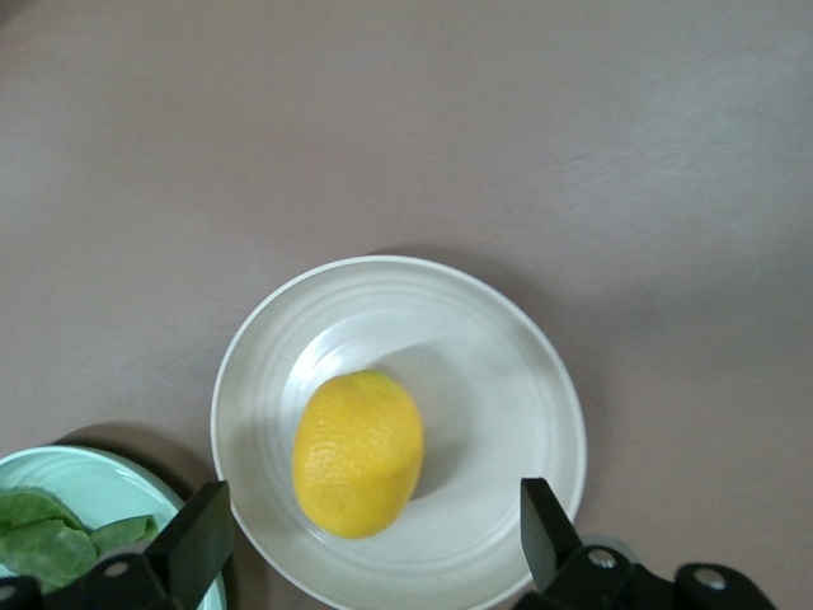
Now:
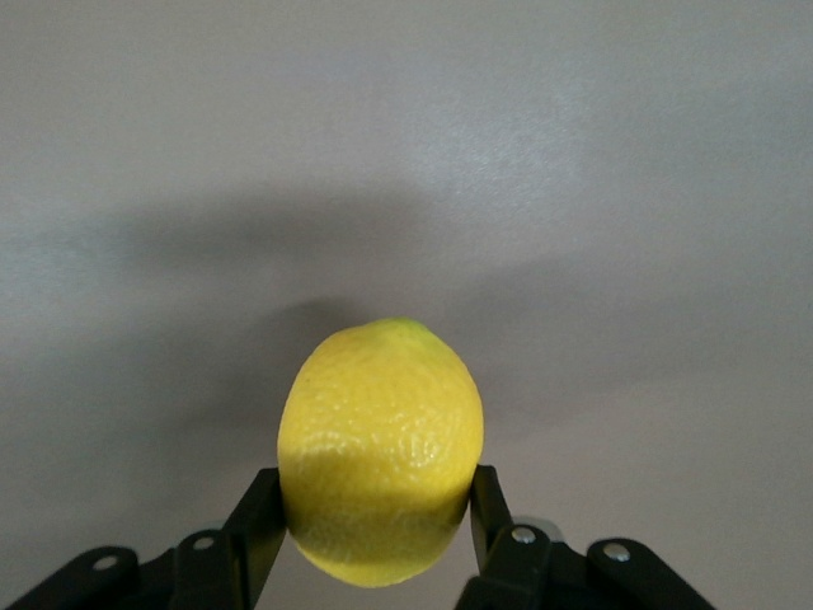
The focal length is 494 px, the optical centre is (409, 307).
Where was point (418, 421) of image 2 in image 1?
moved
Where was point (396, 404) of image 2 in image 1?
moved
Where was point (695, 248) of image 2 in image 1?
out of view
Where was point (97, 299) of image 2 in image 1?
[769, 95]
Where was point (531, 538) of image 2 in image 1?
on the gripper
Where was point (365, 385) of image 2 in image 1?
moved
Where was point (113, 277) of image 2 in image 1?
[788, 67]
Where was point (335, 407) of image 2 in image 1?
moved
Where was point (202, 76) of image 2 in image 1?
out of view
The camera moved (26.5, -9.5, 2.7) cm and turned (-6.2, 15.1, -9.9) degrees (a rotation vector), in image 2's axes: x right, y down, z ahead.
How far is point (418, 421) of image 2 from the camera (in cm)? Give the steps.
Same point in image 1: it moved, so can't triangulate
Depth ~ 13.0 cm
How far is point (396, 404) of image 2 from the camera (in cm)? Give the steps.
Same point in image 1: it moved, so can't triangulate
Depth ~ 12.9 cm
